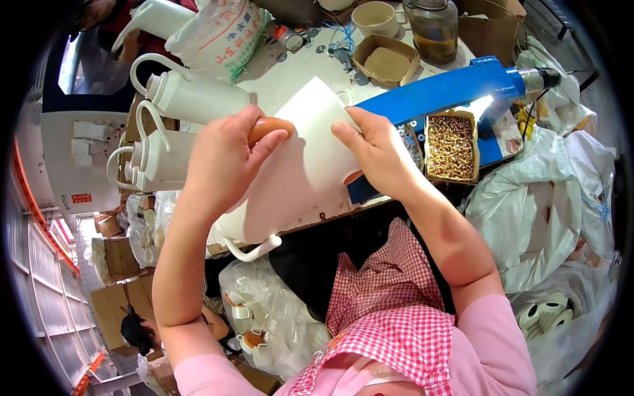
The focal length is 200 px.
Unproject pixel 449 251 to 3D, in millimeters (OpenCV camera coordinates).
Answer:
(185, 64, 236)

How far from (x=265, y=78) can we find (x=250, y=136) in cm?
52.7

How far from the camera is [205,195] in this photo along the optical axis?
0.571 ft

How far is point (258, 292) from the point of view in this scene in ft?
2.009

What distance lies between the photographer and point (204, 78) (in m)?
0.447

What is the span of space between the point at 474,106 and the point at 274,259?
62.3 cm

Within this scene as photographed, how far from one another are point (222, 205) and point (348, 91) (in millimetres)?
415

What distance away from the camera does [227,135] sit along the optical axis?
16.7 cm

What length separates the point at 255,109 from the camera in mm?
193

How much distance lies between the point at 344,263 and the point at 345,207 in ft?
0.658

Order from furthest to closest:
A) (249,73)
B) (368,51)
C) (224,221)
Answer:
(249,73) → (368,51) → (224,221)

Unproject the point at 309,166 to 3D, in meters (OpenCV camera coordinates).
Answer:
(-0.011, -0.051, 0.257)

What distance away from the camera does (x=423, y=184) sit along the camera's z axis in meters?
0.208

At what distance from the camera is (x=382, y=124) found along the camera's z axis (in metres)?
0.198

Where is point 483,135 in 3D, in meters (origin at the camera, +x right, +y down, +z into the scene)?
(0.325, -0.138, 0.280)

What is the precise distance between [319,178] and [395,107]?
0.142m

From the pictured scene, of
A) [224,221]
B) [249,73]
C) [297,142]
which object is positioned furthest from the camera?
[249,73]

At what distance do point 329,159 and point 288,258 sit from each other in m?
0.359

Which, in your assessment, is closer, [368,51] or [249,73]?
[368,51]

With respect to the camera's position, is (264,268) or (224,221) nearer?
(224,221)

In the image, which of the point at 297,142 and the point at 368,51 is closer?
the point at 297,142

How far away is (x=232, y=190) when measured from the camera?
0.621ft

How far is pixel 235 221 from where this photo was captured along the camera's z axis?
32.1 centimetres
